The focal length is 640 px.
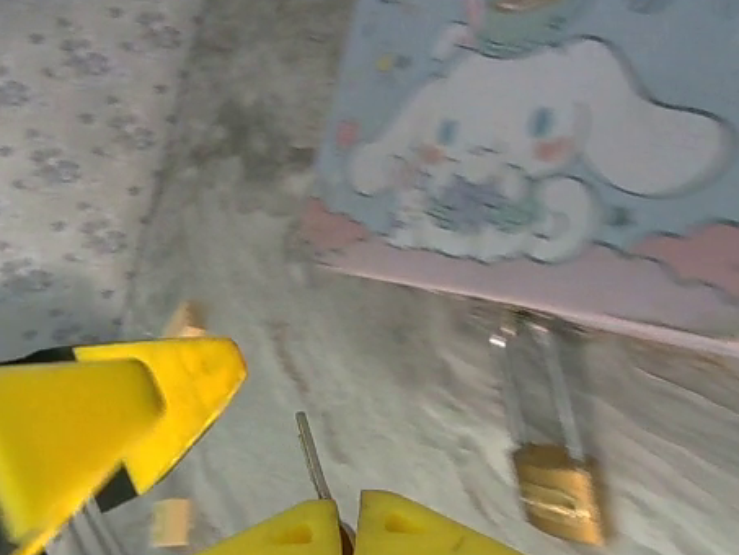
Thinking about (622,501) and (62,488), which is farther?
(622,501)

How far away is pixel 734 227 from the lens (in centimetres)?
11.9

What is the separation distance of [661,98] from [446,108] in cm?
6.9

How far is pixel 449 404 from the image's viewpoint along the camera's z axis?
266 millimetres

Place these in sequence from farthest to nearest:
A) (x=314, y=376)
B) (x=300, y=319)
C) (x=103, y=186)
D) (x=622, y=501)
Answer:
(x=103, y=186)
(x=300, y=319)
(x=314, y=376)
(x=622, y=501)

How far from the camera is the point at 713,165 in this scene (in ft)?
0.408

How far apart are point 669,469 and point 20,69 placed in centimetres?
65.8

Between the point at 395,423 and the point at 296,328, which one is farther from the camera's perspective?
the point at 296,328

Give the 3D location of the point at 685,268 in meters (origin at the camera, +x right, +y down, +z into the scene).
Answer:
(0.060, -0.002, 0.124)

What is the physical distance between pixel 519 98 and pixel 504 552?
0.126 m

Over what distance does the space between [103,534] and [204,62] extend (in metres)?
0.454

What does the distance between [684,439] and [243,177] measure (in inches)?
14.62

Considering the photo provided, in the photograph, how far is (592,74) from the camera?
0.152 meters

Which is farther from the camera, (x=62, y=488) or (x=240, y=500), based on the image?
(x=240, y=500)

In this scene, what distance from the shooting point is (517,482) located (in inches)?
8.25

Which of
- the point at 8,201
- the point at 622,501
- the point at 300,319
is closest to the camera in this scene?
the point at 622,501

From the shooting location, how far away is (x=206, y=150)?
56.4 centimetres

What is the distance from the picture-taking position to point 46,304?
2.113 ft

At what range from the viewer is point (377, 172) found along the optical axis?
213 mm

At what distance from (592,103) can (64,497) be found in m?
0.142

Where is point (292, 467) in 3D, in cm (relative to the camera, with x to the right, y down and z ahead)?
(-4.2, 10.4, 34.5)

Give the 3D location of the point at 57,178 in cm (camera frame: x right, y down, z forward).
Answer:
(-32.1, -10.2, 64.0)

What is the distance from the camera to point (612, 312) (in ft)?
0.440
